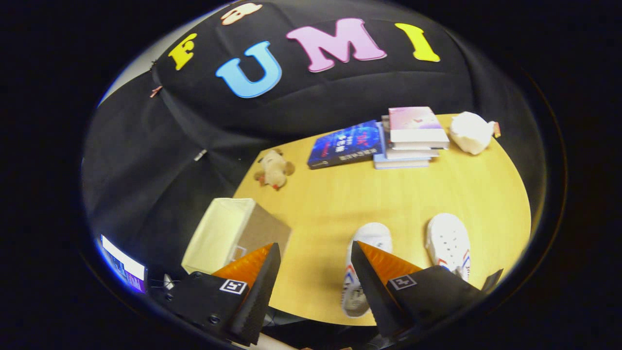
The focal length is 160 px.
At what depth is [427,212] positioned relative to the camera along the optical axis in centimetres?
28.2

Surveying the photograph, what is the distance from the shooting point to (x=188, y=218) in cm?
71.5

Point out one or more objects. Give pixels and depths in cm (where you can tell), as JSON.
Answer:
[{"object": "wooden table", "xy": [388, 194], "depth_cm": 36.4}, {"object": "lit screen", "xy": [122, 265]}, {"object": "white plush toy", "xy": [470, 132]}, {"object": "blue book", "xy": [346, 144], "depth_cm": 50.1}, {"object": "small plush dog", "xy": [273, 168], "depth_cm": 58.6}, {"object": "cream fabric storage box", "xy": [232, 233]}]

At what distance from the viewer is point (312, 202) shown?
0.460 m

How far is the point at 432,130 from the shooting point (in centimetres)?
33.0

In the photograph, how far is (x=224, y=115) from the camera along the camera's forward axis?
0.759m

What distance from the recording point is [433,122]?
35.0cm

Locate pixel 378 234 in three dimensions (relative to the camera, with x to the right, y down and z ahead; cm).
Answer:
(12.6, 12.0, 28.4)

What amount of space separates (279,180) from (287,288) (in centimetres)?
41.1

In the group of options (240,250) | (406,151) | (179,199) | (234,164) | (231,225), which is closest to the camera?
(240,250)

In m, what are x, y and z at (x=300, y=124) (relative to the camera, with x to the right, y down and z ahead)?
(-0.076, -0.334, 0.772)

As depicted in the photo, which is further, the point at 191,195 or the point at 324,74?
the point at 191,195

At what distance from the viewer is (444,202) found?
0.273 m

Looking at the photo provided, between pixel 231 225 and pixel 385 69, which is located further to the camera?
pixel 385 69

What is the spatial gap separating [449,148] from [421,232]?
0.328 meters

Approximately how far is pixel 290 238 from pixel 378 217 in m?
0.235

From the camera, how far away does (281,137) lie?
859 mm

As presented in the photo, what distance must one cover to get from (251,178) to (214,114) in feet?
1.794
